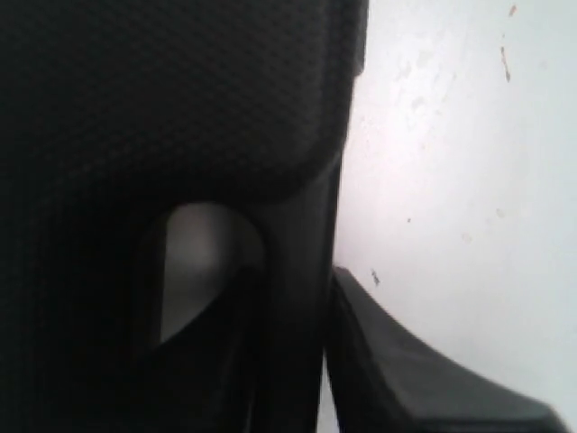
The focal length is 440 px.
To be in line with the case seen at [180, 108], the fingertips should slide 2 cm to the left.
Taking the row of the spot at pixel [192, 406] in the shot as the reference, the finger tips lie above it.
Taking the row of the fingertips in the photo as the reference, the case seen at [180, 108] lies above it.
